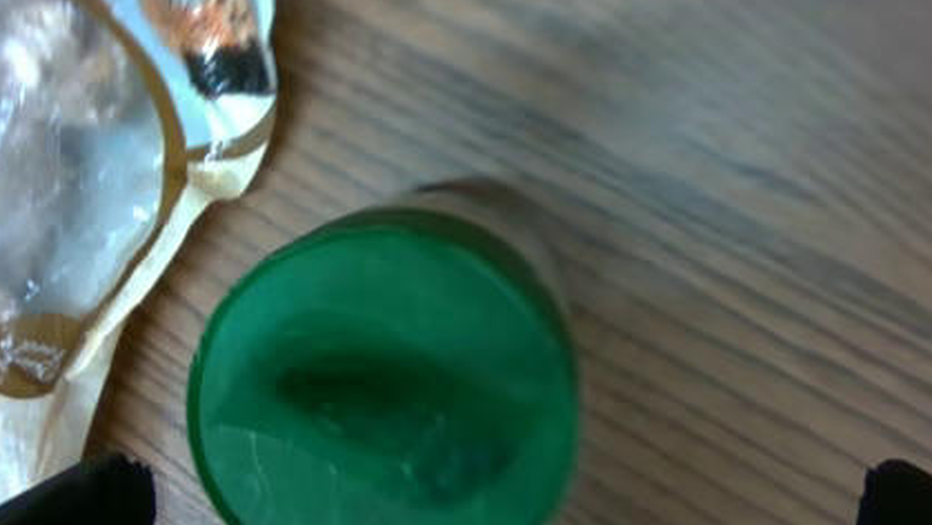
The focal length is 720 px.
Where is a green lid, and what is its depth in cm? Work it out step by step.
Position in the image: (383, 390)
Endpoints: (211, 499), (561, 324)
Size in pixels = √((561 − 211)² + (499 − 324)²) = 391 px
Physical size ≈ 6.5 cm
Distance from the camera = focal length × physical size ÷ size in pixels = 720 × 6.5 ÷ 391 = 12.0 cm
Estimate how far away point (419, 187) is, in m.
0.197
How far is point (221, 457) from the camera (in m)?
0.118
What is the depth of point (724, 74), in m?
0.191
